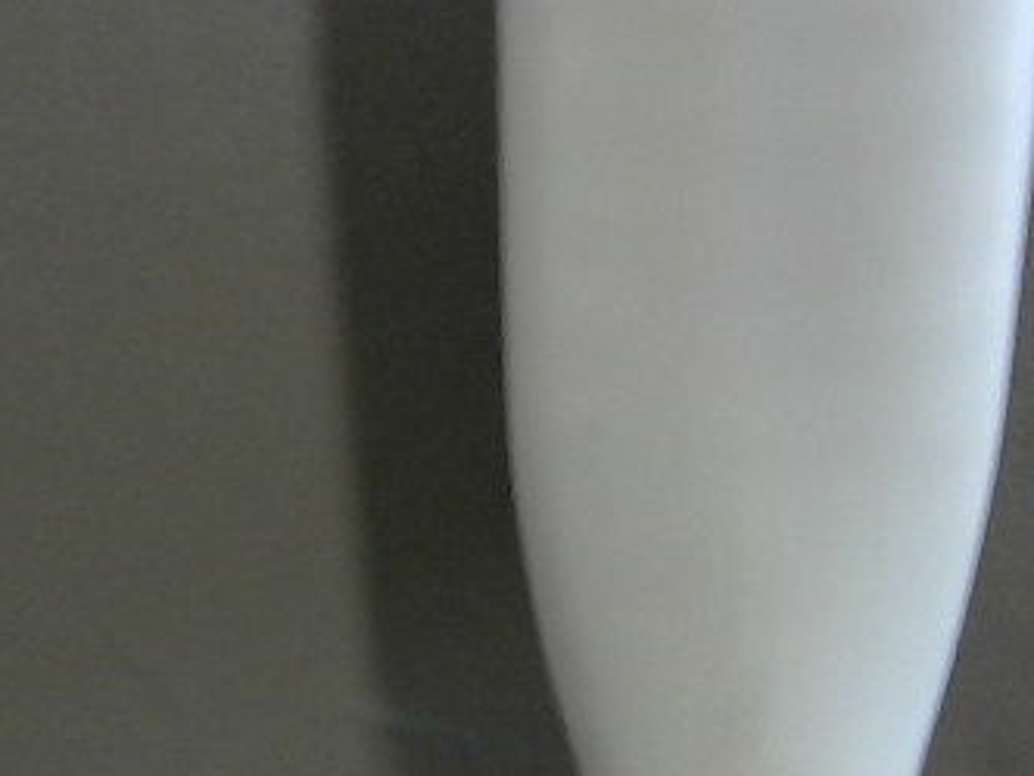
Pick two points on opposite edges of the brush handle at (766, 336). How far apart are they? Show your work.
Actual size ≈ 4.6 cm
Opposite edges: (509, 336), (1010, 336)
Size in the image = 1010 − 509 = 501 px
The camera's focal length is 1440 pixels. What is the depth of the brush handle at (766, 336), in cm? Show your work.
Depth = focal length × actual size ÷ size in the image = 1440 × 4.6 ÷ 501 = 13.2 cm
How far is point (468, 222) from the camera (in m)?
0.162
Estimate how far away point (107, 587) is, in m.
0.166
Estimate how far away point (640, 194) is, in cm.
12.2
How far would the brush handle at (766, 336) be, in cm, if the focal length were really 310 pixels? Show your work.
Depth = focal length × actual size ÷ size in the image = 310 × 4.6 ÷ 501 = 2.8 cm
